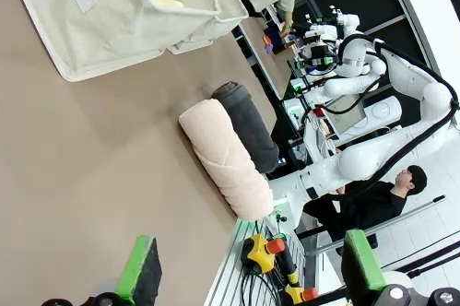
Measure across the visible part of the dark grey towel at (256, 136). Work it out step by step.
Real span: about 20.5 cm
Edges: (223, 85), (276, 167)
Span in pixels = sqrt((276 - 223)^2 + (167 - 85)^2) = 98 px
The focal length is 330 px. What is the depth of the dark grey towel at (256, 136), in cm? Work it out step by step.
Depth = focal length * real span / span in pixels = 330 * 20.5 / 98 = 69.0 cm
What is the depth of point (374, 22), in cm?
414.9
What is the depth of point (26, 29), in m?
0.297
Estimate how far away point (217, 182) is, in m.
0.543
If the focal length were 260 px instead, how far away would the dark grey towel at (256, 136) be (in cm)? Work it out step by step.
Depth = focal length * real span / span in pixels = 260 * 20.5 / 98 = 54.4 cm
